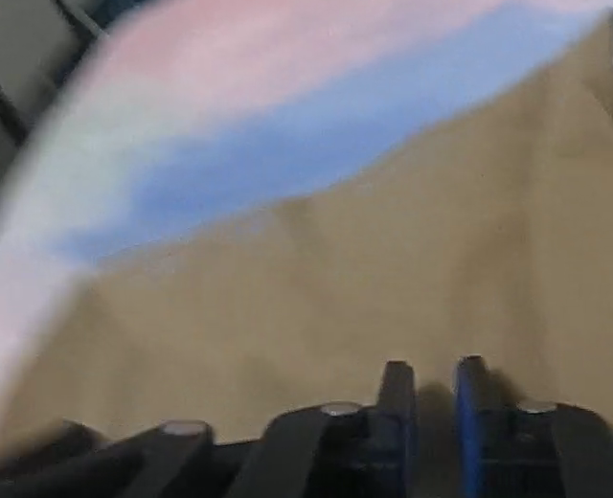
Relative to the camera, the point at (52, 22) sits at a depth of 1524 mm.
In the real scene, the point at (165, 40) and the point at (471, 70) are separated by 390 mm, point to point.
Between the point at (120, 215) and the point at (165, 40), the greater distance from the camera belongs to the point at (165, 40).
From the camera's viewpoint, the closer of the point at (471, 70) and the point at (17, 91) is the point at (471, 70).
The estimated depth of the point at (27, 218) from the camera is 550 mm.
